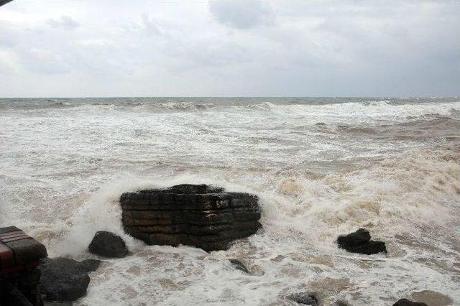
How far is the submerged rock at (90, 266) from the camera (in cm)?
434.0
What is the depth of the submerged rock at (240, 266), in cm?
447.7
